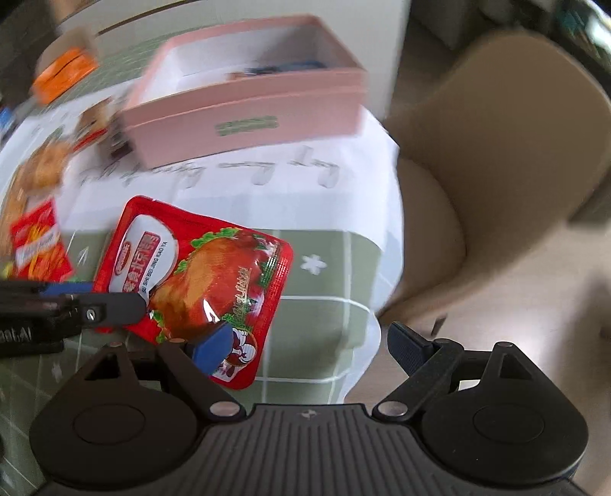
- I want to know how far the beige chair at (x=496, y=153) is from the camera. Answer in mm. Just the number.
= 426
- depth of the open pink box at (x=244, y=115)
Answer in mm. Just the number.
= 200
- Using depth, how far is the surface at (x=244, y=298) from the surface at (x=142, y=205)? Answer in mm. Just the number.
= 101
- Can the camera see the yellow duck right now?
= no
